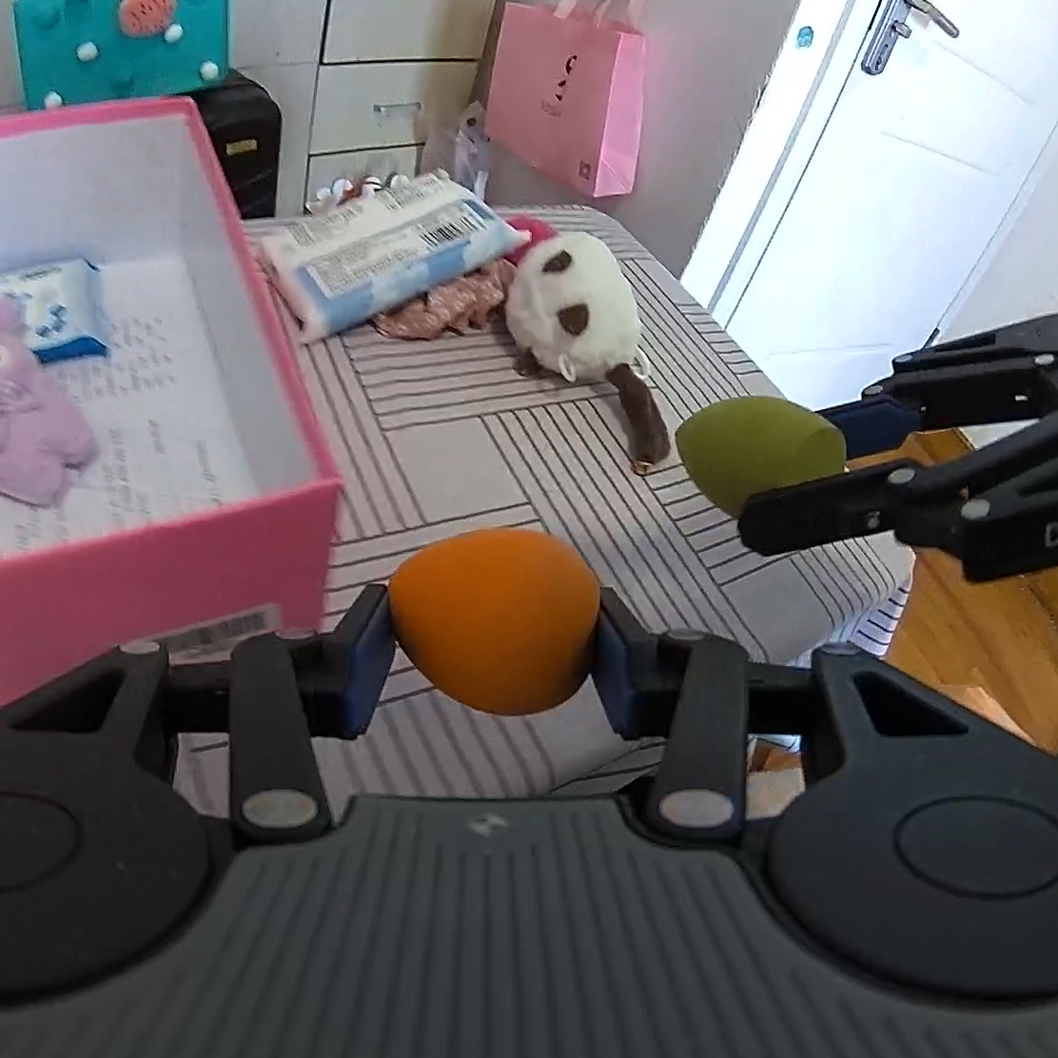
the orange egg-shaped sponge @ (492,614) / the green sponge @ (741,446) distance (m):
0.10
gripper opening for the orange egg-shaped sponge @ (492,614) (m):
0.04
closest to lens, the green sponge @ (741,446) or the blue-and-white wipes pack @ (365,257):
green sponge
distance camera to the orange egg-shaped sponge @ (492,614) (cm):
13
